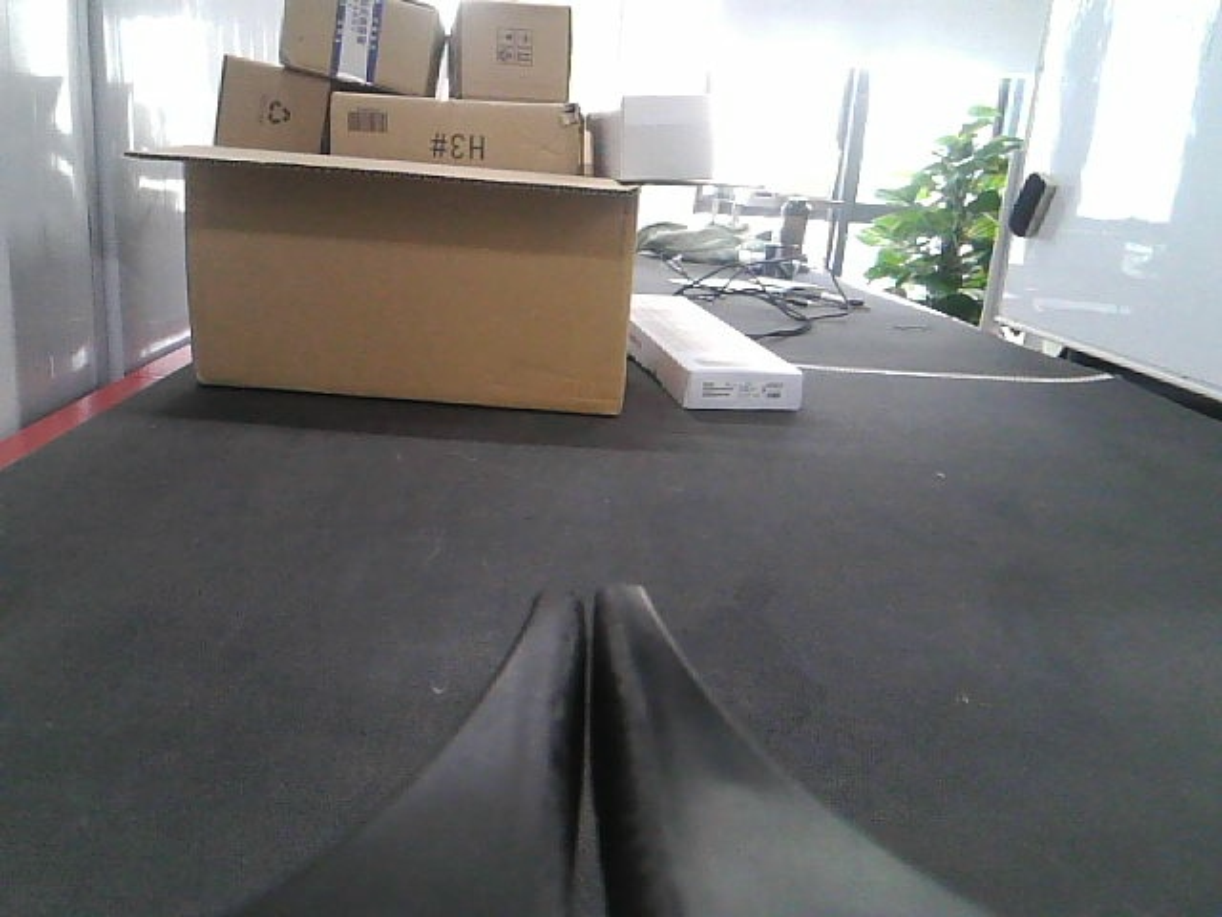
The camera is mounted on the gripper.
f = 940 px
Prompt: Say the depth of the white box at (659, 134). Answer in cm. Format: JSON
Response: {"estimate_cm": 85.9}

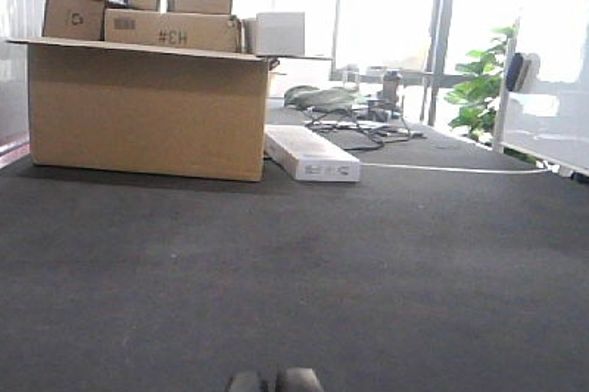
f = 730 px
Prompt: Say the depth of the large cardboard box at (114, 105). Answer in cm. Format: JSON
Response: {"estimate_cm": 137.6}

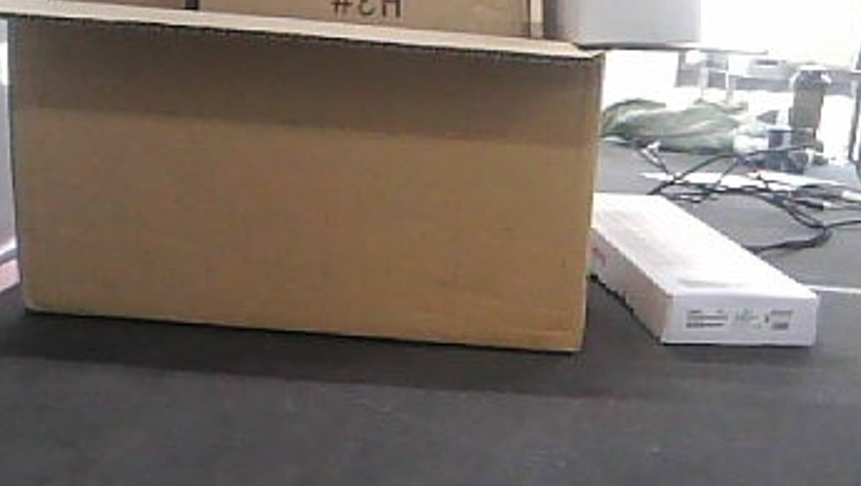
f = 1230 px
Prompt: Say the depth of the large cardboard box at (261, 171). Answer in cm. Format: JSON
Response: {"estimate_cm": 94.6}

